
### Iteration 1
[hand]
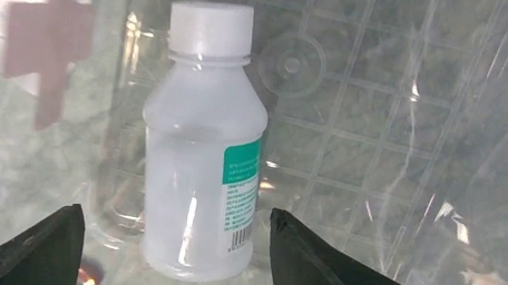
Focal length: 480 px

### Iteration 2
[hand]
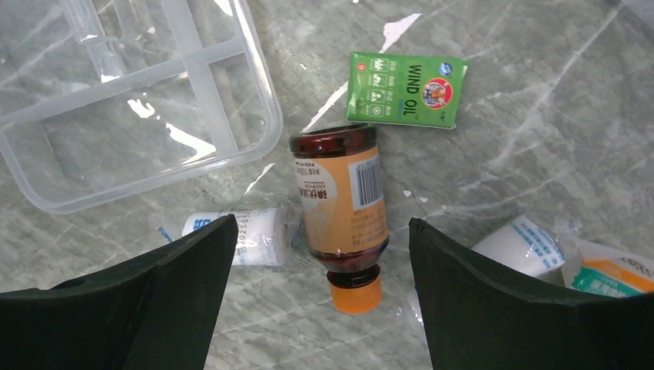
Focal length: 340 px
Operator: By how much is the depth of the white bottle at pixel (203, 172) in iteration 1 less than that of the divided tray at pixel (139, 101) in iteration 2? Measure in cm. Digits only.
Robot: 3.7

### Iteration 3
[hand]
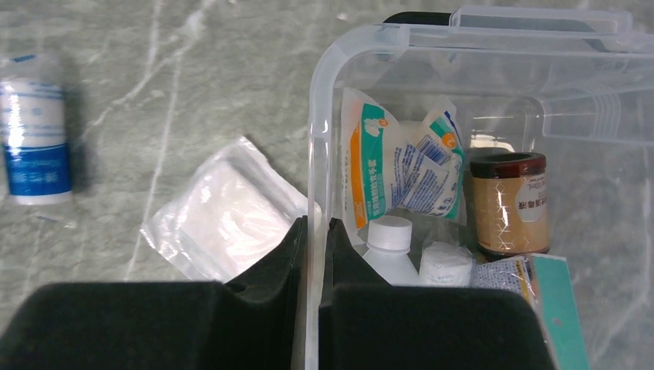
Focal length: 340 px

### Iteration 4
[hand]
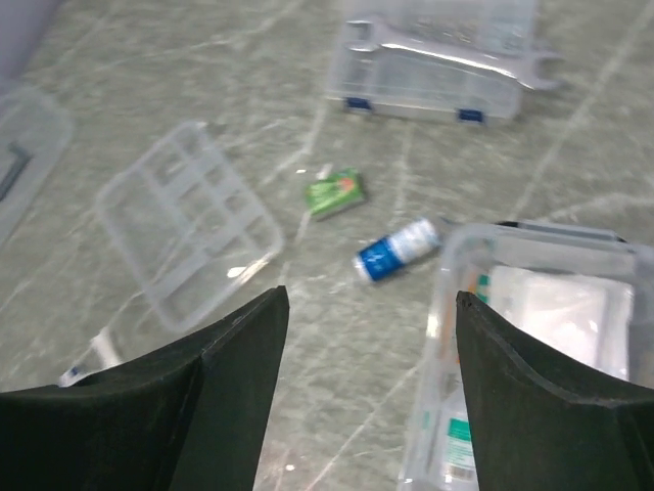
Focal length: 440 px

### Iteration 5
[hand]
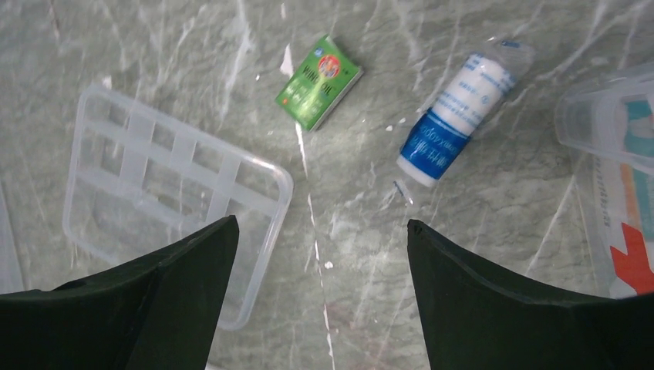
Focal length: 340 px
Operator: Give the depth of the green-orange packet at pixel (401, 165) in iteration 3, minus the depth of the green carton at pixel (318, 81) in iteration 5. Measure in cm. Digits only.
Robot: -4.1
